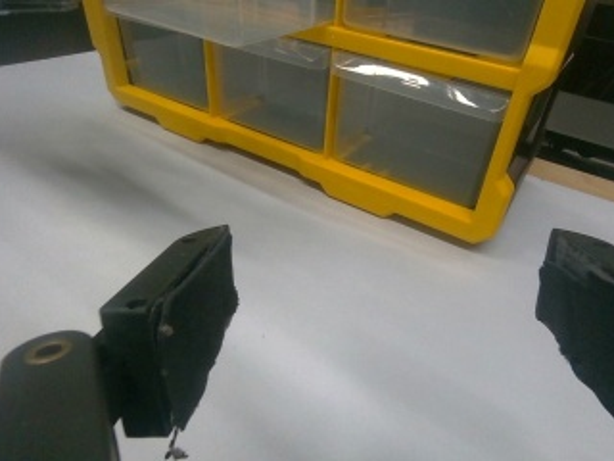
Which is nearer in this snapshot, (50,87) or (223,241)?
(223,241)

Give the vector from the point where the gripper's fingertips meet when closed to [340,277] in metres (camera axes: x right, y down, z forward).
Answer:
(0.002, 0.022, 0.141)

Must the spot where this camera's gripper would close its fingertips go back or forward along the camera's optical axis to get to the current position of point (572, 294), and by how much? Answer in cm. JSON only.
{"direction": "back", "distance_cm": 3.0}

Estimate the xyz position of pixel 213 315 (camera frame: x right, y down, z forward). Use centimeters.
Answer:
(-1.9, 1.8, 8.8)

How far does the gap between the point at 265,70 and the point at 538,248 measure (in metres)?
0.241

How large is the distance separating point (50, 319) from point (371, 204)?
204 millimetres

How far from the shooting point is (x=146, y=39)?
38.7 centimetres

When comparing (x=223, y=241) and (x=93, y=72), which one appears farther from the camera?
(x=93, y=72)

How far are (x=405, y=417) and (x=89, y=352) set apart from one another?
15.3 cm

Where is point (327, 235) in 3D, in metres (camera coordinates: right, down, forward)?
(0.014, 0.003, 0.286)

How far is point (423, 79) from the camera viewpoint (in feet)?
0.803

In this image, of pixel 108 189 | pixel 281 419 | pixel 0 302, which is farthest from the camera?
pixel 108 189

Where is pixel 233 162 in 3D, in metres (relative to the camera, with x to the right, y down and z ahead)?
(-0.062, -0.058, 0.364)

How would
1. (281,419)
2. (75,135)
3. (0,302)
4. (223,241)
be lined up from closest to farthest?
(223,241)
(281,419)
(0,302)
(75,135)

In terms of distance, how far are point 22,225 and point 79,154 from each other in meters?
0.100

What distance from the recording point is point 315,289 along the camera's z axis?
244 millimetres

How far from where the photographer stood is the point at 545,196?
33.8 cm

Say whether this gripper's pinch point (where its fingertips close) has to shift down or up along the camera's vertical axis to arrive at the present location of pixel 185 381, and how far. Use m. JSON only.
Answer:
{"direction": "down", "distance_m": 0.020}

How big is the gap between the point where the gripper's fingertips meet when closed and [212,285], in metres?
0.045

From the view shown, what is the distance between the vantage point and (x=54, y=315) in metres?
0.223

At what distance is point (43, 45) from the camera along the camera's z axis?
0.569 metres

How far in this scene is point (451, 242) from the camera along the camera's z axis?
0.284m

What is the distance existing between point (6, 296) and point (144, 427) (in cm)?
20.7

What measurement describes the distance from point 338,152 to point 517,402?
0.669 feet

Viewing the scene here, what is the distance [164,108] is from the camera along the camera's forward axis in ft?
1.295

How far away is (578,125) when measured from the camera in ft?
5.544

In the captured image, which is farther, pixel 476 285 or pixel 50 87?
pixel 50 87
